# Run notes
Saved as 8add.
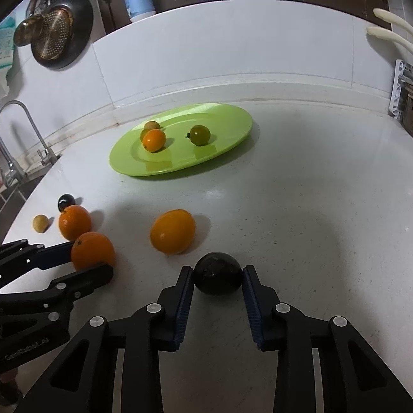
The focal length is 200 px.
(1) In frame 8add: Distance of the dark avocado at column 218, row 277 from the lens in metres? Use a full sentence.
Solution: In camera coordinates, the dark avocado at column 218, row 277 has a depth of 0.108 metres.
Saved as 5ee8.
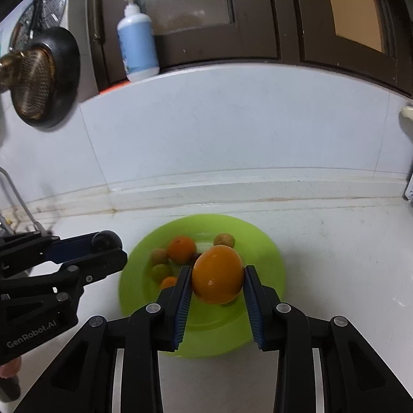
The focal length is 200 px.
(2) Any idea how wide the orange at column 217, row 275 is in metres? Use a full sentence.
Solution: Width-wise, the orange at column 217, row 275 comes in at 0.030 metres.
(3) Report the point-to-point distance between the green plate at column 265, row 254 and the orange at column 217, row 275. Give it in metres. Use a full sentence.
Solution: From the green plate at column 265, row 254 to the orange at column 217, row 275 it is 0.161 metres.
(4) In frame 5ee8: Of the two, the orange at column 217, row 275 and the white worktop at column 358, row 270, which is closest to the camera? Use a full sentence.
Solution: Comparing the orange at column 217, row 275 with the white worktop at column 358, row 270, the nearer to the camera is the orange.
